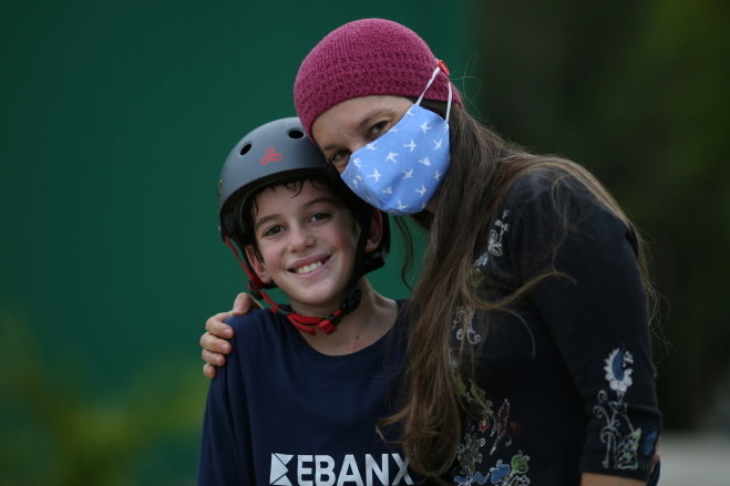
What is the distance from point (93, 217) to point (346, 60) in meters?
7.71

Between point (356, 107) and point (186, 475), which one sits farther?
point (186, 475)

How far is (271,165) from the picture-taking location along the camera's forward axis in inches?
265

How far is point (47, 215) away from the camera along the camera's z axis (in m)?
13.1

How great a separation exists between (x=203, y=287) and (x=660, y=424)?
877 cm

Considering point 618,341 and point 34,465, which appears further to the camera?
point 34,465

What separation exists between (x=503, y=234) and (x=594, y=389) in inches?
19.2

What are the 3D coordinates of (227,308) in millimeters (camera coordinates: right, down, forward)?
(-898, 427, 13593)

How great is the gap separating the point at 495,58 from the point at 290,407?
2425cm

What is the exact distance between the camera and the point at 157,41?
13.5m

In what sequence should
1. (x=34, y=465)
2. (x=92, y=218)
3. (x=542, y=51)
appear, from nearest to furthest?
1. (x=34, y=465)
2. (x=92, y=218)
3. (x=542, y=51)

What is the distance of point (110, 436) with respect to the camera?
428 inches

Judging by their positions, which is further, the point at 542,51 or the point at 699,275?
the point at 542,51

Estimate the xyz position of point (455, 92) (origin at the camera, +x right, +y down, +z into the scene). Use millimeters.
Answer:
(264, -437, 6035)

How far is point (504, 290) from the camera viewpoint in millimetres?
5258

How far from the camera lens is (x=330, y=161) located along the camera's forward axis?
6078 mm

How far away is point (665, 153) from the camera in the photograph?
24.0 m

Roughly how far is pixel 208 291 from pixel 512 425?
8420 mm

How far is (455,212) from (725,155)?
44.6 feet

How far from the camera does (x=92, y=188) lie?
1329 centimetres

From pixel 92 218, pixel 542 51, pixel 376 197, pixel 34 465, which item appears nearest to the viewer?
pixel 376 197

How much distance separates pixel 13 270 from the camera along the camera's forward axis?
13070mm

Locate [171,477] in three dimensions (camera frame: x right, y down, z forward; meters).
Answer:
(-1.24, 1.50, 13.26)
